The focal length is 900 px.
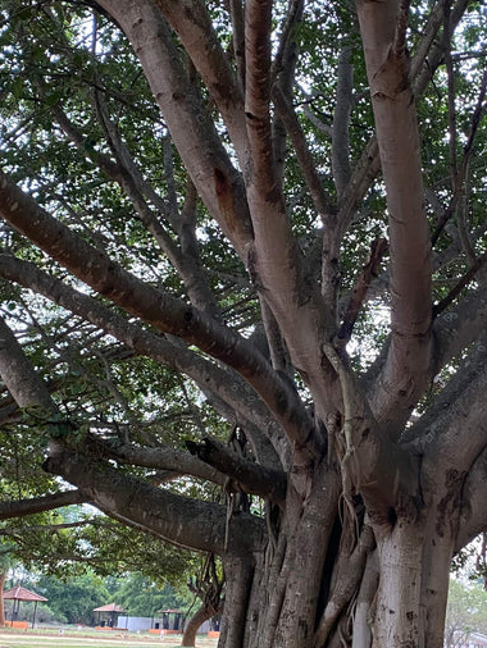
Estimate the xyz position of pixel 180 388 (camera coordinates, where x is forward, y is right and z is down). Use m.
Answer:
(11.80, -0.82, 0.85)

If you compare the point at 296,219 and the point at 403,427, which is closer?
the point at 403,427

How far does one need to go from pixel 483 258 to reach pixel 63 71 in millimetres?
3760

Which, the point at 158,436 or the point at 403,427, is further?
the point at 158,436

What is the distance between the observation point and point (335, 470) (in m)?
6.84

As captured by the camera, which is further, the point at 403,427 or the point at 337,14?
the point at 337,14

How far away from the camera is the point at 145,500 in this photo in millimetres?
7482

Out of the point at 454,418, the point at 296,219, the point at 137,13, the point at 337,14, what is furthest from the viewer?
the point at 296,219

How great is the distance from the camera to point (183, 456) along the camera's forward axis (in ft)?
24.7

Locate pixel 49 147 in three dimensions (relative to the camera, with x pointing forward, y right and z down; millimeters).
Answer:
(8796, -1859, -1697)

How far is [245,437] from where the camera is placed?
27.9 feet

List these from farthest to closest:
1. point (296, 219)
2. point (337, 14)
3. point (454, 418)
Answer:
point (296, 219) → point (337, 14) → point (454, 418)

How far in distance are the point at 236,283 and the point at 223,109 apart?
13.8ft

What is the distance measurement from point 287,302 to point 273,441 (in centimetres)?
242

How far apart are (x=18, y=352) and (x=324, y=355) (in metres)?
2.94

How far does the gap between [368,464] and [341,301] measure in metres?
3.09

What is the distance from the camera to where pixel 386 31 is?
4.18m

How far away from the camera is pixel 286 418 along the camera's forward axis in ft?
21.2

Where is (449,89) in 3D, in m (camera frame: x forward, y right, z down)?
(5.24, 1.22, -1.40)

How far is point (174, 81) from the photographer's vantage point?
5.49m

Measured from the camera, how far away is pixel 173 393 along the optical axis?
11929mm

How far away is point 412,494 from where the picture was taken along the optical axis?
6265mm

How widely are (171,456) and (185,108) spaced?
3.17 meters
